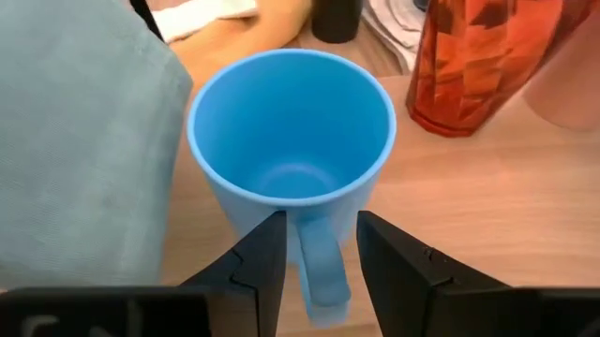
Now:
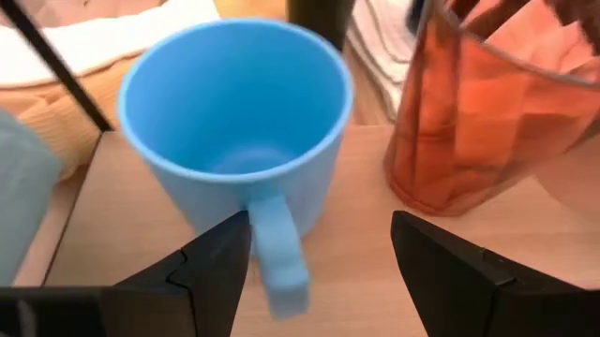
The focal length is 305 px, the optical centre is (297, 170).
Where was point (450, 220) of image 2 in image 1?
[463, 139]
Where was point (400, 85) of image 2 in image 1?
[412, 49]
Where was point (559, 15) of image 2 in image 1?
out of view
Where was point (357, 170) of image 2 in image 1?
hidden
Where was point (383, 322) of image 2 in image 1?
[416, 207]
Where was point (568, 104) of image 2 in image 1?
[534, 14]
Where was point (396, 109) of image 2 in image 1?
[410, 66]
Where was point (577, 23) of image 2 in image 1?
out of view
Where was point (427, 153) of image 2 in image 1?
[441, 77]
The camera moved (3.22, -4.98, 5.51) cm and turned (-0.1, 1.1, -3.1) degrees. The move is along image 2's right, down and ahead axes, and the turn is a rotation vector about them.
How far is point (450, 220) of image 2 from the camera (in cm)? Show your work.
In image 1: (463, 139)
Lens distortion: small
Corrected for the turn = (463, 139) rotated by (0.1, -1.1, 3.1) degrees = (457, 148)
Shift in y = 148 − 220 = -72 px
Pixels from centre = 148 − 170 = -22 px
Depth = (focal length × move down − pixels from centre × move ahead) ÷ shift = (305 × (-4.98) − (-22) × 5.51) ÷ (-72) = (-1518.9 − (-121.22)) ÷ (-72) = -1397.68 ÷ (-72) = 19.4 cm
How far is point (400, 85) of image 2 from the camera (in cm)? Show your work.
In image 1: (412, 49)
Lens distortion: small
Corrected for the turn = (412, 49) rotated by (0.1, -1.1, 3.1) degrees = (412, 55)
Shift in y = 55 − 85 = -30 px
Pixels from centre = 55 − 170 = -115 px
Depth = (focal length × move down − pixels from centre × move ahead) ÷ shift = (305 × (-4.98) − (-115) × 5.51) ÷ (-30) = (-1518.9 − (-633.65)) ÷ (-30) = -885.25 ÷ (-30) = 29.5 cm
